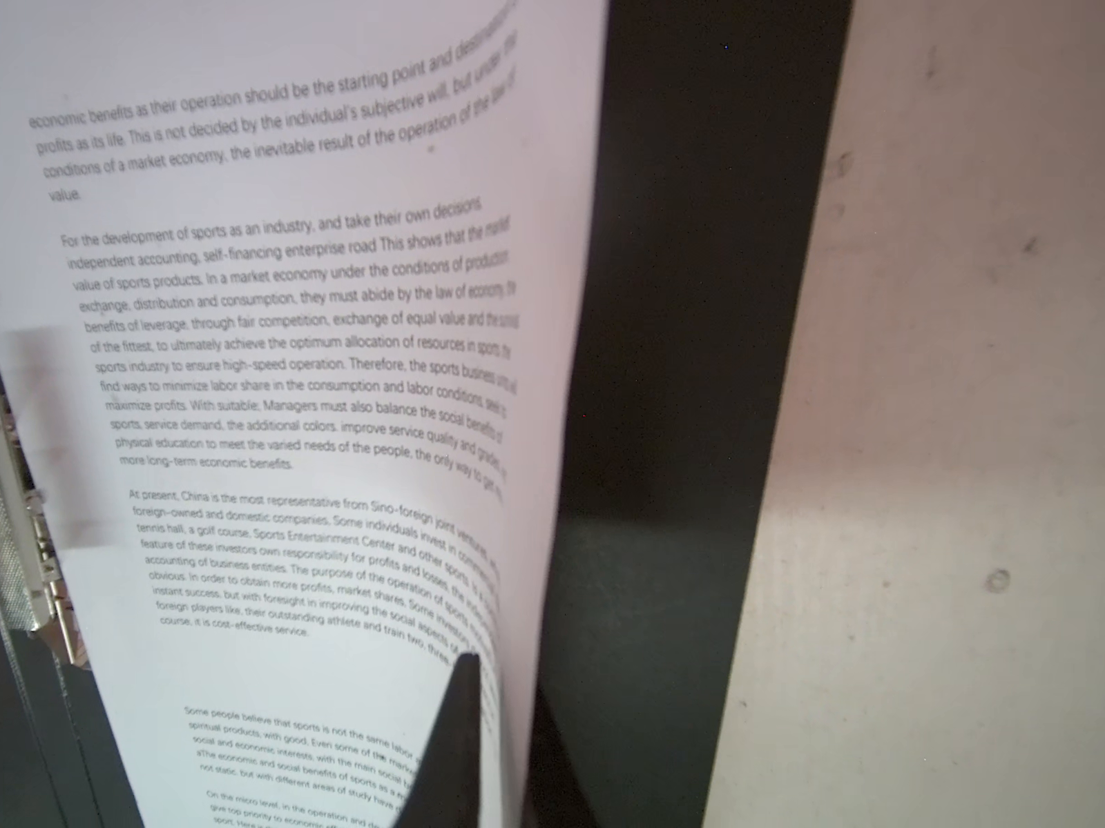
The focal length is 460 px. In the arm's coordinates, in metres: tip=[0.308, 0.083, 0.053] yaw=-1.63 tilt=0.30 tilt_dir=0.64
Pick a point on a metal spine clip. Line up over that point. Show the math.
Metal spine clip: pixel (30, 590)
Going straight down, the gripper lands at: (510, 563)
Offset right in the picture ~ -0.146 m
Offset up in the picture ~ -0.012 m
Picture right, in the arm's axes = (cos(yaw), sin(yaw)) = (cos(-1.63), sin(-1.63)) = (-0.059, -0.998)
Picture up, in the arm's axes = (-sin(yaw), cos(yaw)) = (0.998, -0.059)
Move = offset right * picture right + offset up * picture up = -0.146 * (-0.059, -0.998) + (-0.012) * (0.998, -0.059) = (-0.003, 0.146) m
Goal = tip + move = (0.308, 0.083) + (-0.003, 0.146) = (0.305, 0.229) m
Length of the move = sqrt((-0.003)**2 + 0.146**2) = 0.146 m
Already lined up (within 0.02 m)? 0.146 >= 0.02, so no
